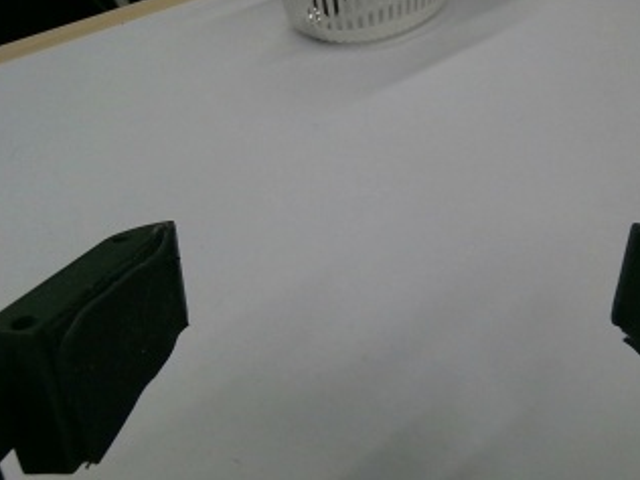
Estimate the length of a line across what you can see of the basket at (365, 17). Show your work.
Actual span ~ 9.7 cm
Opposite edges: (288, 19), (428, 19)
Span in pixels = 428 - 288 = 140 px
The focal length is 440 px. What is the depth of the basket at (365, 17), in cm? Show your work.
Depth = focal length * actual span / span in pixels = 440 * 9.7 / 140 = 30.5 cm
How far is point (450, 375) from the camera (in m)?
0.143
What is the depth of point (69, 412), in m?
0.060
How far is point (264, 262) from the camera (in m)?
0.179
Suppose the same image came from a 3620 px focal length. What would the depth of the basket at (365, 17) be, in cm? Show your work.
Depth = focal length * actual span / span in pixels = 3620 * 9.7 / 140 = 250.8 cm
